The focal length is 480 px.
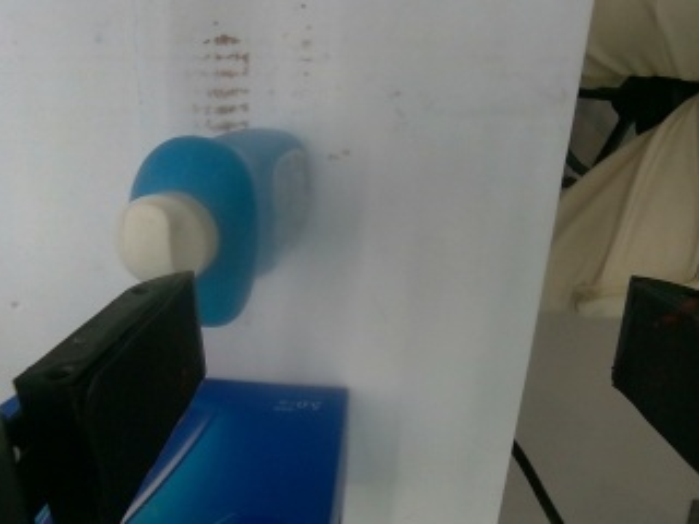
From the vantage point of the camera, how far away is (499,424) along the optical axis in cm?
38.8

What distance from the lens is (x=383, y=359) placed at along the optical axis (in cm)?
37.6

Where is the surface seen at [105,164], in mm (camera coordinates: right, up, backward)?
(-177, 71, -347)

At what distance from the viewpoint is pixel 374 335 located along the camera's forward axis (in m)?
0.37

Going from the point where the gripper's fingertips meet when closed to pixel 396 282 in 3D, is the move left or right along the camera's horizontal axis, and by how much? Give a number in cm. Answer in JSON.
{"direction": "right", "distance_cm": 2.4}

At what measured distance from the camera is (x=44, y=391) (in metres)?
0.06

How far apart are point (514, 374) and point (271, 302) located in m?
0.20

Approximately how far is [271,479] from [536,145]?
0.28 meters

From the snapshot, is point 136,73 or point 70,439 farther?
point 136,73

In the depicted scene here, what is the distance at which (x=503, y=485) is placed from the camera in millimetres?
401

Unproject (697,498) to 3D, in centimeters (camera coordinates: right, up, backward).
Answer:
(88.7, -60.4, -117.9)

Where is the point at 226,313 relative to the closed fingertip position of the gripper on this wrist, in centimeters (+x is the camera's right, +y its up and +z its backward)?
(-6.3, -1.4, -8.6)

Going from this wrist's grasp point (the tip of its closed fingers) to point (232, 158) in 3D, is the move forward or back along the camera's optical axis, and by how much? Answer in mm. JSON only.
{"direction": "forward", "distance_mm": 74}

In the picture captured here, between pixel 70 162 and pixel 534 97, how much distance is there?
0.33 metres

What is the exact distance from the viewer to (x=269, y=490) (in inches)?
10.68

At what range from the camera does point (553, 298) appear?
16.99 inches

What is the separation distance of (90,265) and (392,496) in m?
0.31

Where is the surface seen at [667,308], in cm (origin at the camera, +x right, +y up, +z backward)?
(5.5, -0.8, -8.0)

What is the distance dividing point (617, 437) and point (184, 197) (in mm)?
1290

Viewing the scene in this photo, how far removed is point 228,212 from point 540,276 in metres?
0.26

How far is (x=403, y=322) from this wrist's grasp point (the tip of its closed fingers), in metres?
0.26

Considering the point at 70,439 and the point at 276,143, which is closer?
the point at 70,439

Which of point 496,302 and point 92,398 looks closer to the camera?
point 92,398

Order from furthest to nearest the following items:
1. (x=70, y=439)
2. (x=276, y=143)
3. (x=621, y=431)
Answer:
(x=621, y=431) → (x=276, y=143) → (x=70, y=439)

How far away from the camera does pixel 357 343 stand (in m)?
0.37

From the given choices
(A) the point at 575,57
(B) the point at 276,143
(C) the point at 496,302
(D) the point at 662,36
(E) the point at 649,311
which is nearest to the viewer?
(E) the point at 649,311

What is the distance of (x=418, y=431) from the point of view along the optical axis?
391mm
